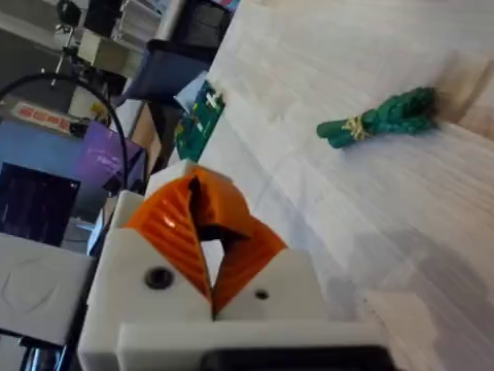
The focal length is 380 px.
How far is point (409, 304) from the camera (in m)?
0.25
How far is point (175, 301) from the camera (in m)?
0.13
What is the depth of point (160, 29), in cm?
223.3
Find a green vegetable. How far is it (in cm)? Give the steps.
Location: (383, 116)
Opposite edges: (322, 138), (434, 106)
Size in the image = √((434 − 322)² + (138 − 106)²) = 116 px
Physical size ≈ 9.3 cm
Distance from the camera = focal length × physical size / size in the image = 380 × 9.3 / 116 = 30.5 cm
